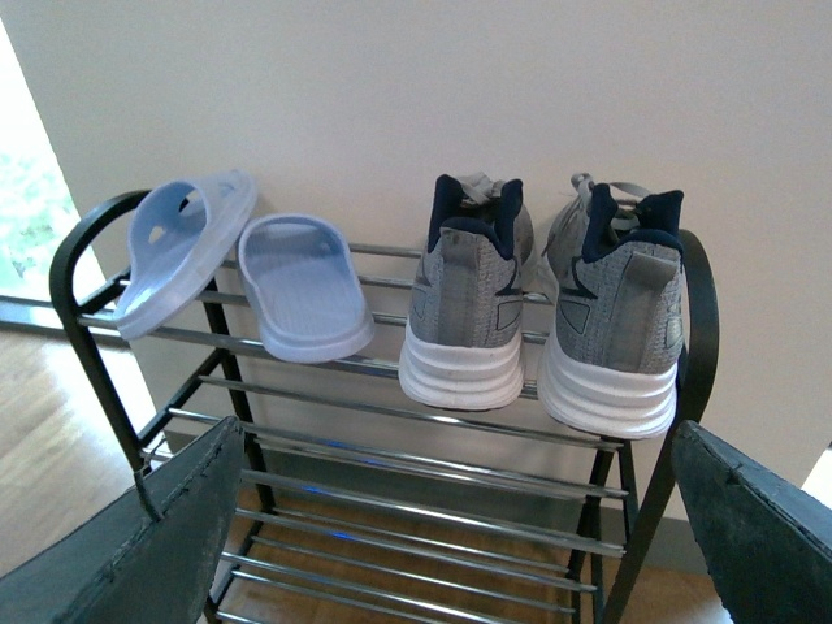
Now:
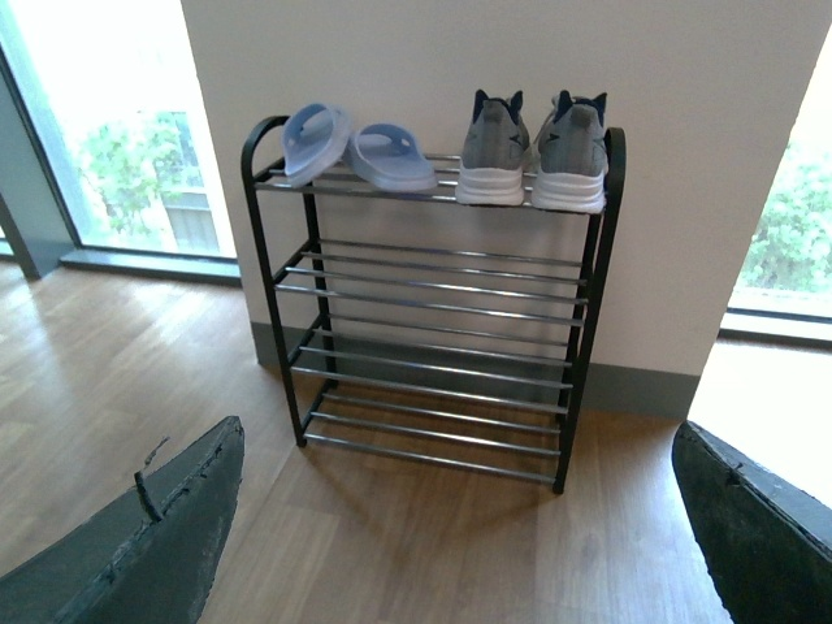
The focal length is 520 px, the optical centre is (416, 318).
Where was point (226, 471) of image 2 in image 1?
on the gripper
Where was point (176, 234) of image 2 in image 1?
hidden
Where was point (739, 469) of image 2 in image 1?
on the gripper
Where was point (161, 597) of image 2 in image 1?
on the gripper
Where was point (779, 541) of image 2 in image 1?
on the gripper
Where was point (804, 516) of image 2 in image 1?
on the gripper
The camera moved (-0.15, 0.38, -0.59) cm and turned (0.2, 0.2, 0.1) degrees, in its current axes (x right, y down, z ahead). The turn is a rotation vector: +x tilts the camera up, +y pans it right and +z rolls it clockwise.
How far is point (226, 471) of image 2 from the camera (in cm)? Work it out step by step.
Same point in image 1: it moves with the camera, so can't triangulate
Depth by eye ≈ 8.9 cm
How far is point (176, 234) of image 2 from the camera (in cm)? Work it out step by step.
Same point in image 1: hidden, so can't triangulate
Depth by eye ≈ 161.6 cm
